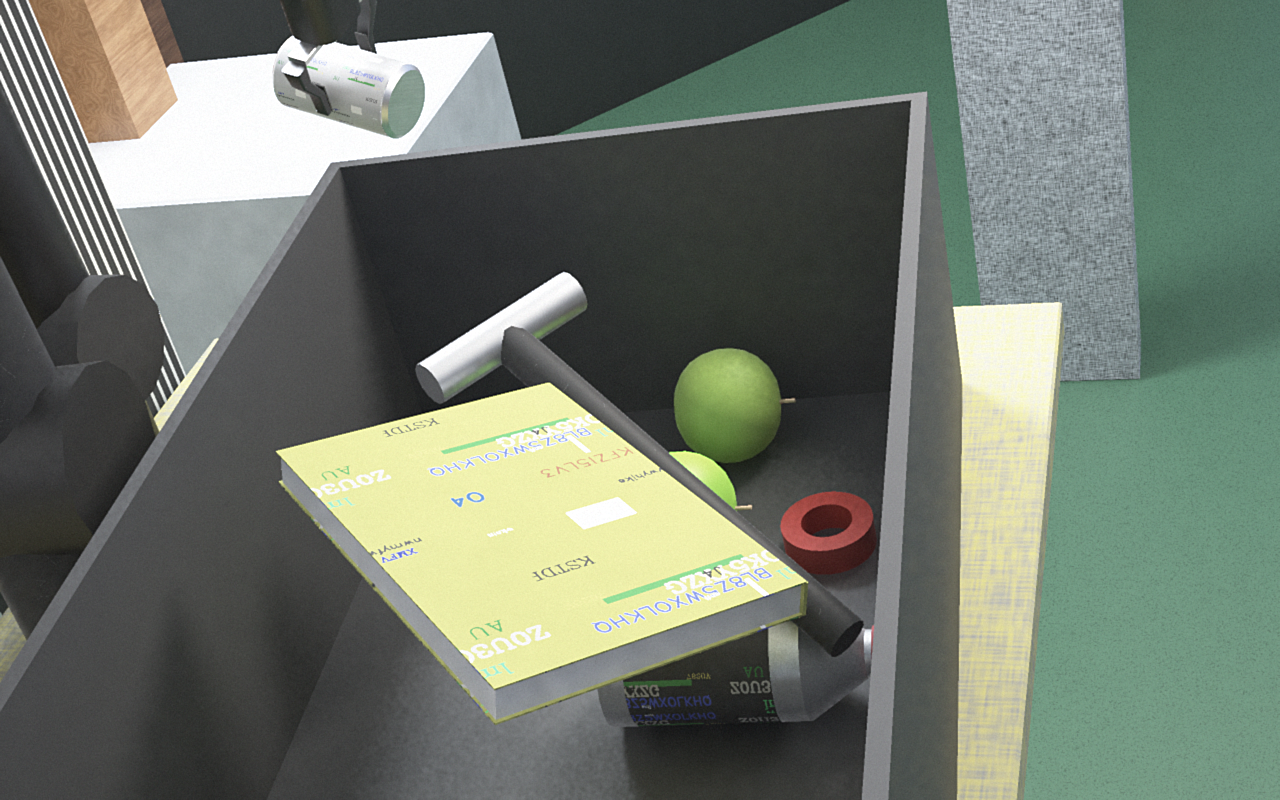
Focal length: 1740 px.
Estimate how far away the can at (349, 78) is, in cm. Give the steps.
True span ≈ 6.4 cm
Opposite edges: (337, 121), (359, 49)
Apparent span = √((359 - 337)² + (121 - 49)²) = 75 px
Depth = focal length · true span / apparent span = 1740 · 6.4 / 75 = 148.5 cm
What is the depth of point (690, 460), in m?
1.059
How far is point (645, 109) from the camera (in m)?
3.714
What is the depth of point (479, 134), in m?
2.188
